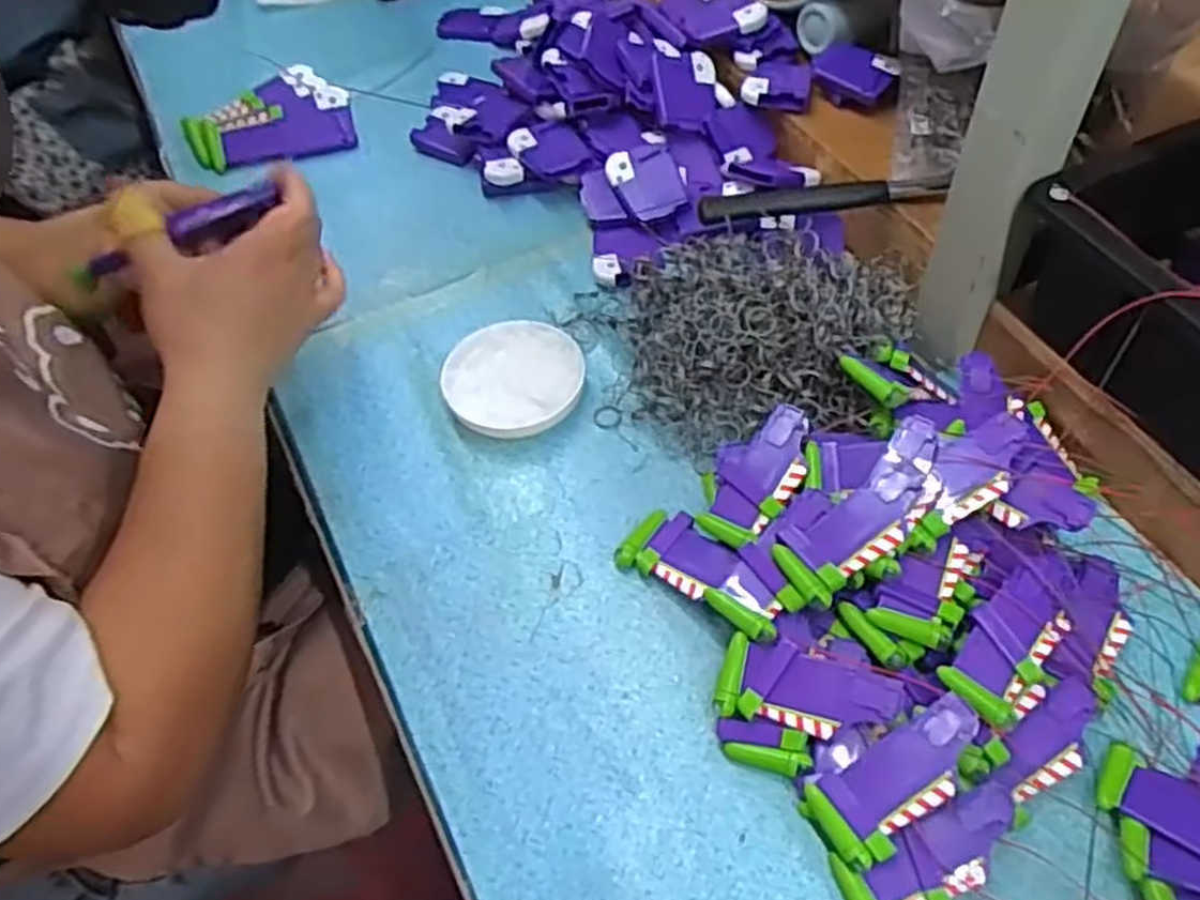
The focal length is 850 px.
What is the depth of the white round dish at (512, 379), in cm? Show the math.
Opposite edges: (438, 379), (585, 379)
Actual size ≈ 9.6 cm
Size in the image = 585 − 438 = 147 px
Distance = focal length × actual size / size in the image = 850 × 9.6 / 147 = 55.5 cm
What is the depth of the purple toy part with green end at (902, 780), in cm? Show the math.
Opposite edges: (817, 827), (979, 724)
Actual size ≈ 9.1 cm
Size in the image = √((979 − 817)² + (827 − 724)²) = 192 px
Distance = focal length × actual size / size in the image = 850 × 9.1 / 192 = 40.3 cm
